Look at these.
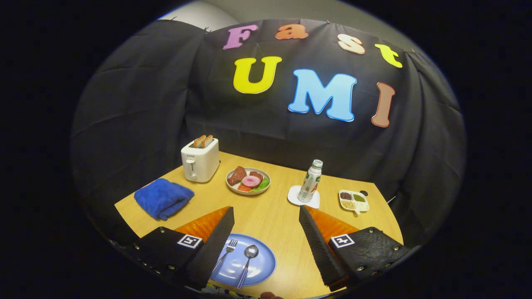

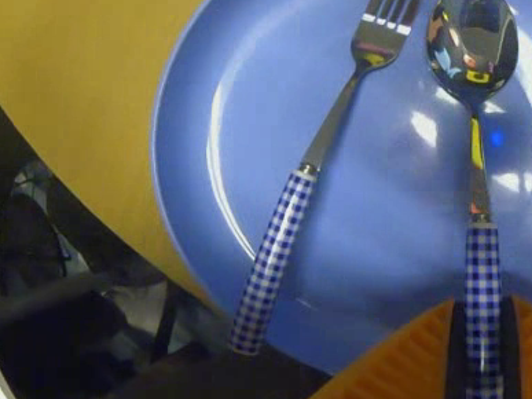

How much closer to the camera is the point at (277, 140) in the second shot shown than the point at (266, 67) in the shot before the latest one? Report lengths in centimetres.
41.2 centimeters

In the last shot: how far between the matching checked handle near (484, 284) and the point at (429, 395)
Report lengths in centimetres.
around 6.0 centimeters

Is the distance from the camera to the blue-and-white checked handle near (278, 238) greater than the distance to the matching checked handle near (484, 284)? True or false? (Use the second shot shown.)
true

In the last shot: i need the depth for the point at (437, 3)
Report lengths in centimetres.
around 14.4 centimeters

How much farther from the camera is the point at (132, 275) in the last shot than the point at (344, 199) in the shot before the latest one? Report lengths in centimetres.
16.3 centimeters

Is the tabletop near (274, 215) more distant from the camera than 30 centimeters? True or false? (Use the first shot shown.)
true

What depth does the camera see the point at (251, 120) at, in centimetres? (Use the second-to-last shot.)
around 76.4 centimeters

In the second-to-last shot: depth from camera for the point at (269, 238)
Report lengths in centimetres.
around 32.5 centimeters

